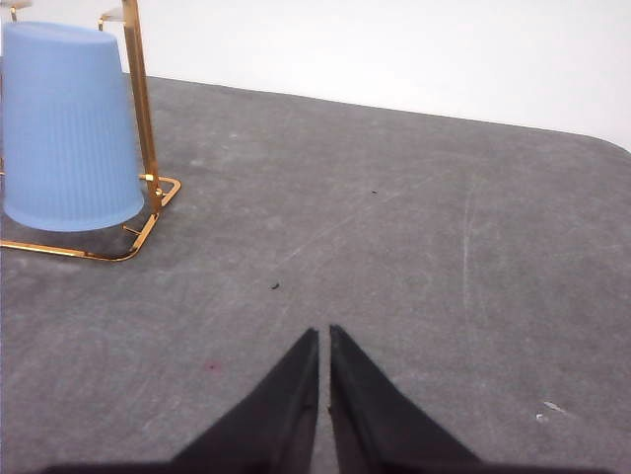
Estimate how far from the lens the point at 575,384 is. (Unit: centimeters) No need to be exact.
About 27 centimeters
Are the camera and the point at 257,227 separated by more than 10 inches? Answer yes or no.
Yes
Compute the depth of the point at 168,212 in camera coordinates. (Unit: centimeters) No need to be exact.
About 38 centimeters
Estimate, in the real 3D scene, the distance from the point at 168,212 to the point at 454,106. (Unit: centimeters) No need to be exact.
About 48 centimeters
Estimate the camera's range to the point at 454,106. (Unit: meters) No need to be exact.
About 0.68 meters
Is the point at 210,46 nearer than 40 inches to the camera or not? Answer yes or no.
Yes
